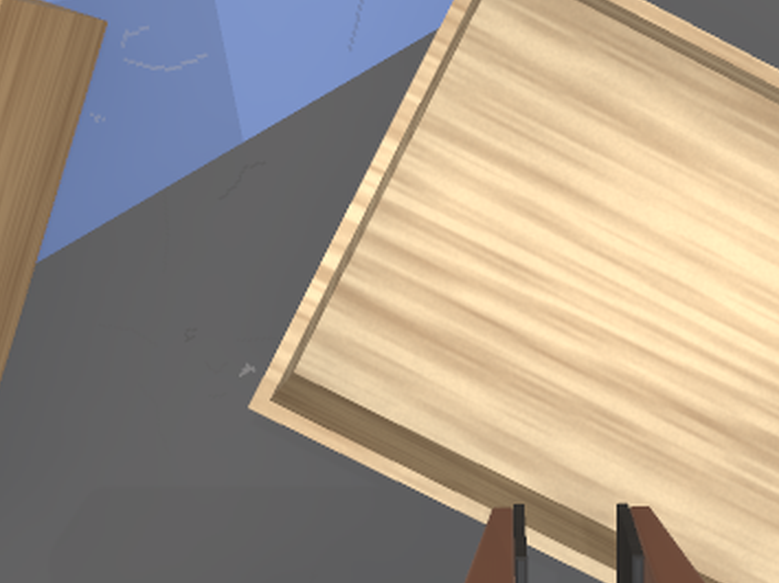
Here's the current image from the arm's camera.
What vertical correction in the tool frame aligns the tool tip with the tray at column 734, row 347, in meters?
up by 0.028 m

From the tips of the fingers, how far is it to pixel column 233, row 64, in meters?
roughly 0.102 m

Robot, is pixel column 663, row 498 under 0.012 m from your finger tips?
no

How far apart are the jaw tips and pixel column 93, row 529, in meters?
roughly 0.089 m

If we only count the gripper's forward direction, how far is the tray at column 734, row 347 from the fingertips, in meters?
roughly 0.021 m

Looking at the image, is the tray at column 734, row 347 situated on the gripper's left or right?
right

